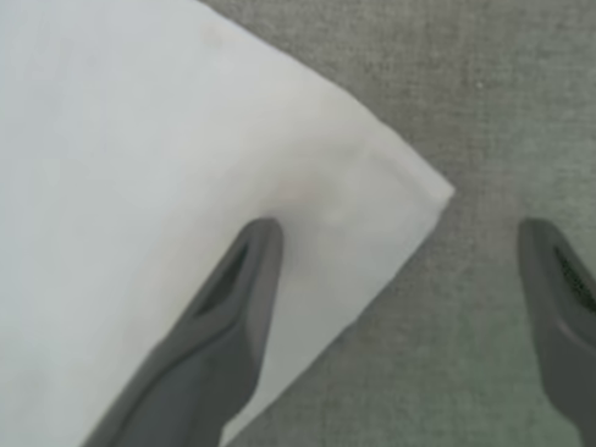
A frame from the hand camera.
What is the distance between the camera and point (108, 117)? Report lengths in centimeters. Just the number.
10.9

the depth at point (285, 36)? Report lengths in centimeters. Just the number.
10.8

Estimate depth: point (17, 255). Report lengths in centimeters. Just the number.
11.3

